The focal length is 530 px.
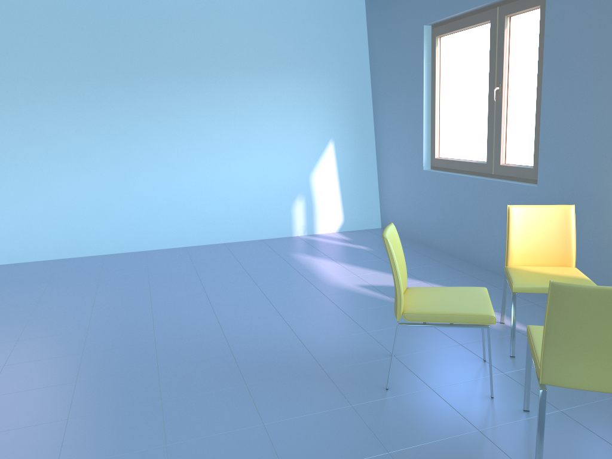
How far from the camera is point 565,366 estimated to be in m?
1.69

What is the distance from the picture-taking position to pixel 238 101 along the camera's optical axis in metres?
5.36

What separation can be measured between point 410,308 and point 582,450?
82 centimetres

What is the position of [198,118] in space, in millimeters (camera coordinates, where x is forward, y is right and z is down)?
(5249, -1068, -1104)

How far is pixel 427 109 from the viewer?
4.80 metres

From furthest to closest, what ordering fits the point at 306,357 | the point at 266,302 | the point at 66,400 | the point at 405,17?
the point at 405,17 > the point at 266,302 > the point at 306,357 > the point at 66,400

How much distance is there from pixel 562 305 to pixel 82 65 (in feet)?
15.4

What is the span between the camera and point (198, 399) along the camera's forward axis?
93.9 inches

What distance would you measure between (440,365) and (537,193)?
1.56 m

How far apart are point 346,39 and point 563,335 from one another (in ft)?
15.3

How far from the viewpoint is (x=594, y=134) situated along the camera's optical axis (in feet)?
9.98

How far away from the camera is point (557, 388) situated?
2.34 metres

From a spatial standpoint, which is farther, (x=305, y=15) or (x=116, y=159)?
(x=305, y=15)

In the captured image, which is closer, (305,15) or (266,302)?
(266,302)

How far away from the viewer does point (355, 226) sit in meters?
5.81

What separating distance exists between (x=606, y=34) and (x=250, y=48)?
3399 mm

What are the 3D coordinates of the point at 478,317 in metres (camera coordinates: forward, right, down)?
(2.23, 0.73, 0.37)

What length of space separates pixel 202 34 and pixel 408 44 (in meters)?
2.00

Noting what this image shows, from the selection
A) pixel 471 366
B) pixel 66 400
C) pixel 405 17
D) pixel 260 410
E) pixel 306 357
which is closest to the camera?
pixel 260 410

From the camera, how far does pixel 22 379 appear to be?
8.68 ft

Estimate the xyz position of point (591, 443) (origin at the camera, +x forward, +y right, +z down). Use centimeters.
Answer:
(195, 105, 79)

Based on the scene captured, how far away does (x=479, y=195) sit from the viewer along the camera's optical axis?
163 inches
